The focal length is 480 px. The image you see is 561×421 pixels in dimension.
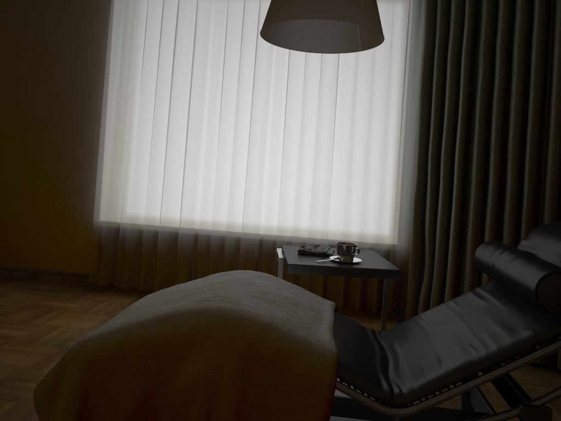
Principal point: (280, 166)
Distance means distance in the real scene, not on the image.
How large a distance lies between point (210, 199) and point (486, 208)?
67.9 inches

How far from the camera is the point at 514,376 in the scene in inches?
92.0

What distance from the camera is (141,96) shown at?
3301 millimetres

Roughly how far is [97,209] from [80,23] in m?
1.33

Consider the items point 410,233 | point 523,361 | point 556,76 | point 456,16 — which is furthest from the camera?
point 410,233

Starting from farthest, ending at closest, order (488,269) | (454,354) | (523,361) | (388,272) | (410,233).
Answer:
(410,233) → (388,272) → (488,269) → (454,354) → (523,361)

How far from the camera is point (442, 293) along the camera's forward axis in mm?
2838

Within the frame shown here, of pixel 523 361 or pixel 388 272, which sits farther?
pixel 388 272

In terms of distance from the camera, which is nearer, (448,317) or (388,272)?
(448,317)

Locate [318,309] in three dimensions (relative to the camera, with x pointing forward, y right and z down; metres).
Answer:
(1.72, 0.14, 0.51)

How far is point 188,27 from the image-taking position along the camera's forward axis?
3.30 metres

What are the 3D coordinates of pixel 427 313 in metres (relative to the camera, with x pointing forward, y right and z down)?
(1.83, 0.56, 0.56)

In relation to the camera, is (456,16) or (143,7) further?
(143,7)

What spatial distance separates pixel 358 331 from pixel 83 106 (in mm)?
2606

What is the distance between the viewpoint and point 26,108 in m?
3.50

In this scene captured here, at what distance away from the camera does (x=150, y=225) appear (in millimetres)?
3299

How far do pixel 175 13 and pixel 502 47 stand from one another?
209cm

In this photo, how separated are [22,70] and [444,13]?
2933mm

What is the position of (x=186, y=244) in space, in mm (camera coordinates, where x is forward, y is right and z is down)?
(3253, -632, 519)

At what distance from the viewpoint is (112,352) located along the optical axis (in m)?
1.40

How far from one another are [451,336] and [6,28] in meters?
3.57

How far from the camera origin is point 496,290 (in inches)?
67.9

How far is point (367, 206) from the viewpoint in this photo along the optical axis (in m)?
3.14
